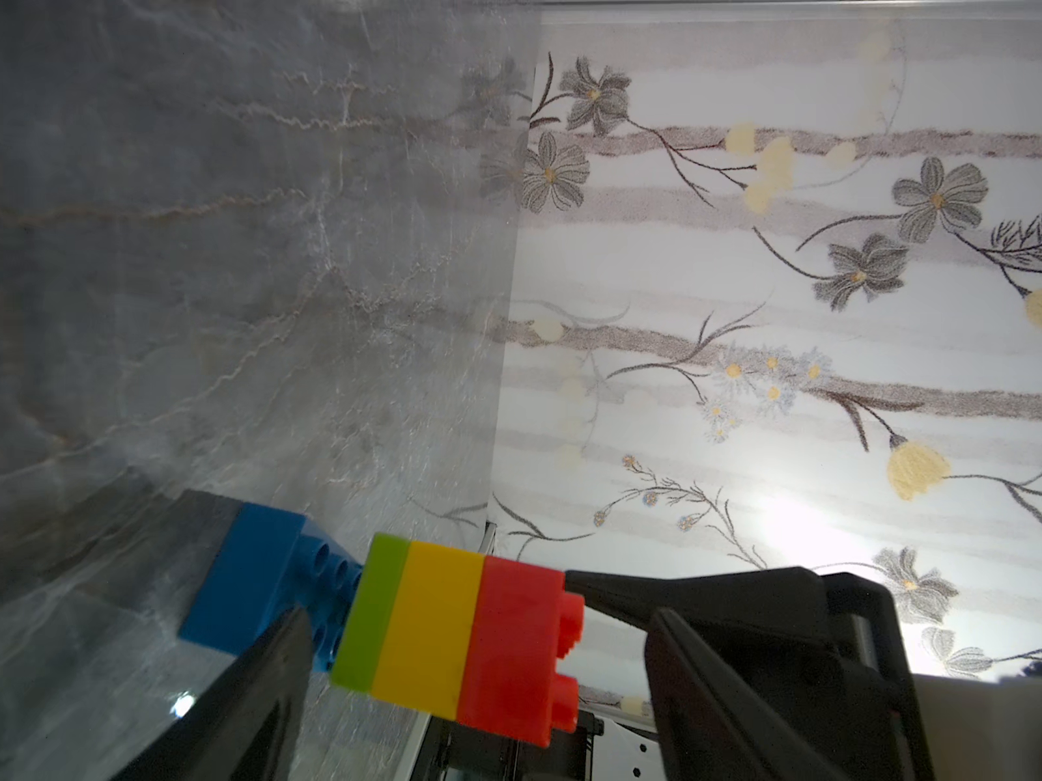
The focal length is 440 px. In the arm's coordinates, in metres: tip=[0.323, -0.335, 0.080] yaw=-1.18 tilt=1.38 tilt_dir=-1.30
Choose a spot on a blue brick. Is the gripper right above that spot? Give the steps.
Blue brick: pixel (248, 582)
Where the gripper would land: (473, 633)
Offset right in the image ≈ 0.002 m
Offset up in the image ≈ -0.002 m
Image right, in the arm's axes = (cos(yaw), sin(yaw)) = (cos(-1.18), sin(-1.18)) = (0.381, -0.925)
Image up, in the arm's axes = (-sin(yaw), cos(yaw)) = (0.925, 0.381)
Move = offset right · image right + offset up · image up = 0.002 · (0.381, -0.925) + (-0.002) · (0.925, 0.381) = (-0.001, -0.003) m
Goal = tip + move = (0.323, -0.335) + (-0.001, -0.003) = (0.322, -0.338) m
Distance to move = √((-0.001)² + (-0.003)²) = 0.003 m
Lined up (within 0.02 m)? 0.003 < 0.02, so yes
